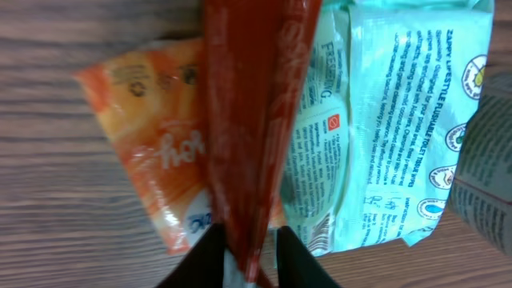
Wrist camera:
Operator: Which has fewer pixel columns between it and the image's left edge: the teal packet at [413, 44] or the orange packet at [145, 99]?
Robot: The orange packet.
Operator: If the photo is revealed on screen with a downward wipe, which of the teal packet at [413, 44] or the orange packet at [145, 99] shows up first?
Robot: The teal packet.
Operator: If the orange packet at [145, 99] were nudged slightly to the right from the camera's view, would the orange packet at [145, 99] and the teal packet at [413, 44] end up closer together or further apart?
Robot: Closer together.
